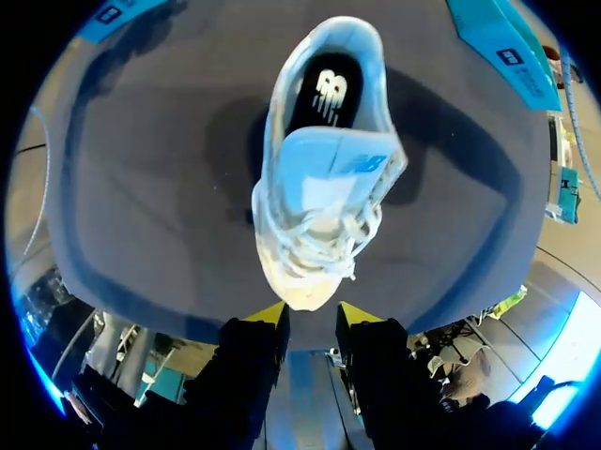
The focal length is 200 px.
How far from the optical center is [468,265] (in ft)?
1.041

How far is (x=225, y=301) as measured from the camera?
0.260m

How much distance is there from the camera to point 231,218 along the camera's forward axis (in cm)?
22.3

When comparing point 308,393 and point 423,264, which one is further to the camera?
point 308,393

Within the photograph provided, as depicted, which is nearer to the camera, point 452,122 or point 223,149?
point 223,149

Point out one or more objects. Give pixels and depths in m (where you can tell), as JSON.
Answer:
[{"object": "dark insole", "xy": [324, 89], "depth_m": 0.154}, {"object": "loose laces", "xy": [315, 235]}, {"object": "stiffer tongue", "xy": [329, 164]}]

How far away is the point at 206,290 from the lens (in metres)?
0.249

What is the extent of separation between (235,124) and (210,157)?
0.158ft

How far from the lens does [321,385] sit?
494 millimetres

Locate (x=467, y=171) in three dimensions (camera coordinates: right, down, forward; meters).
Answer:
(0.255, -0.099, 0.246)

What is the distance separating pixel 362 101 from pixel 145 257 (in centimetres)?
34.6

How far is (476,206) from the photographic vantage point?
0.894 ft

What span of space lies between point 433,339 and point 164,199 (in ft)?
7.019

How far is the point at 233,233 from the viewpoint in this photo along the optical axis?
230 mm

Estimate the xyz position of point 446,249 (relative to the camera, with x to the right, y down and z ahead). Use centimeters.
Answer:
(23.2, 3.4, 29.0)

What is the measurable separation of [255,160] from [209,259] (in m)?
0.141

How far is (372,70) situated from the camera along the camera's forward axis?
114 mm

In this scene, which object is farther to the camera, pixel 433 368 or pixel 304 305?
pixel 433 368
